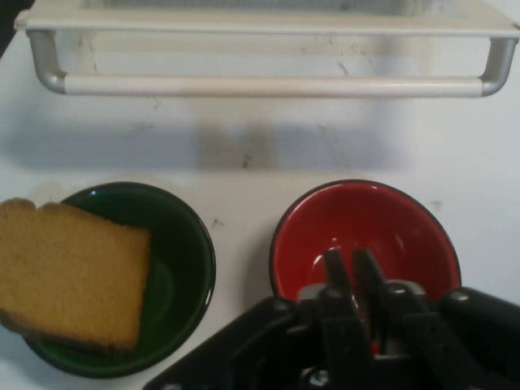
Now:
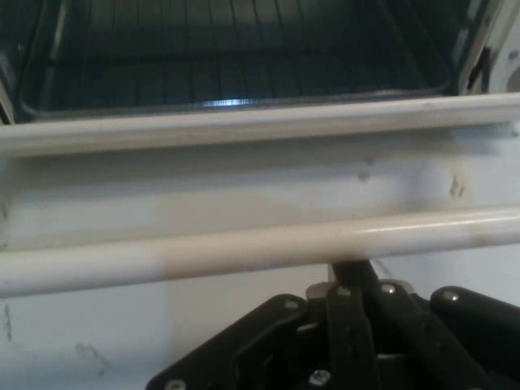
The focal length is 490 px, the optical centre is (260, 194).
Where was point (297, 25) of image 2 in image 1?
out of view
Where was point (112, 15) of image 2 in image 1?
out of view
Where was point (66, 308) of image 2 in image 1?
[134, 70]
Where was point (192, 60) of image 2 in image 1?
out of view
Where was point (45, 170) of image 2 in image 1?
out of view
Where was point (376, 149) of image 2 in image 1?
out of view
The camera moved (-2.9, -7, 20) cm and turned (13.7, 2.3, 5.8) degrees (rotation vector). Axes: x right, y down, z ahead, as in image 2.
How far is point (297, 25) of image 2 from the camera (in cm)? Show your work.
Same point in image 1: out of view, so can't triangulate
Estimated depth ≈ 57.7 cm
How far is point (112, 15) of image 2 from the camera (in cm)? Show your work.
Same point in image 1: out of view, so can't triangulate
Estimated depth ≈ 57.7 cm
